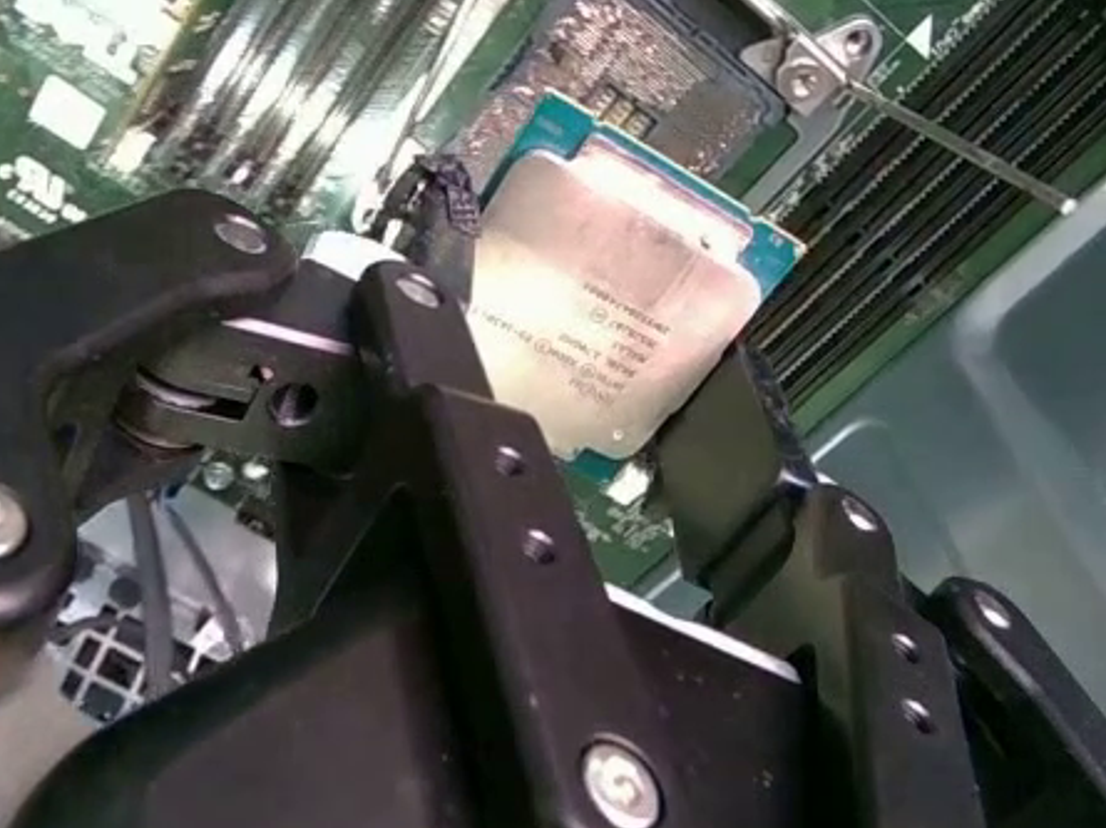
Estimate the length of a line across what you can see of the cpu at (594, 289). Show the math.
True size: about 4.3 cm
Endpoints: (485, 215), (711, 369)
Apparent size = sqrt((711 - 485)^2 + (369 - 215)^2) = 273 px
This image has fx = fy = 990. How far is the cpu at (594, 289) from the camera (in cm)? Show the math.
Depth = focal length * true size / apparent size = 990 * 4.3 / 273 = 15.6 cm
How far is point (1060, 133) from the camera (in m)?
0.206
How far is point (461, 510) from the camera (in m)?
0.080
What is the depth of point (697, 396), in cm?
15.8
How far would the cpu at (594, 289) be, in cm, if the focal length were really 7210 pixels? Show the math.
Depth = focal length * true size / apparent size = 7210 * 4.3 / 273 = 113.6 cm
